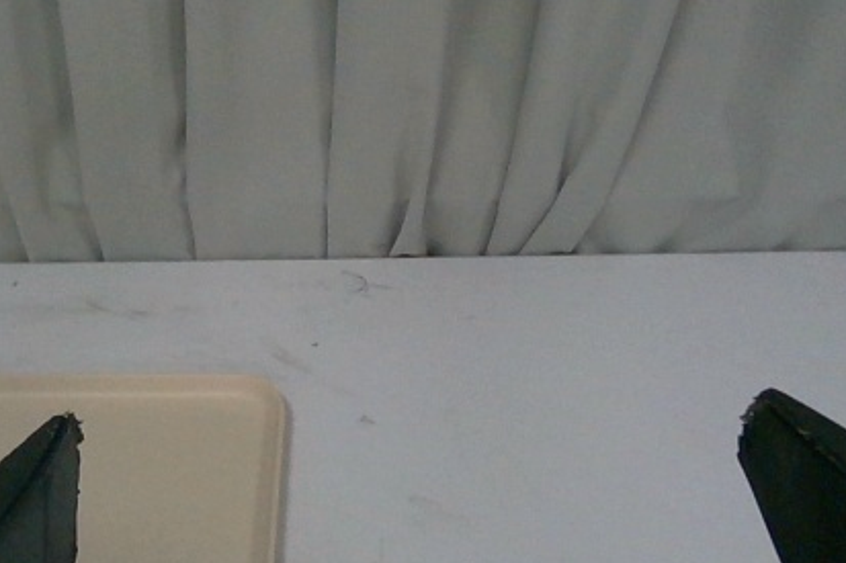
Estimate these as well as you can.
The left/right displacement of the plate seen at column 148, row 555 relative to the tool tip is 8.8 centimetres left.
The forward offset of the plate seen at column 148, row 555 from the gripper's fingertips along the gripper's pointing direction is 18.9 centimetres.
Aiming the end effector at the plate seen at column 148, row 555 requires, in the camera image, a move down.
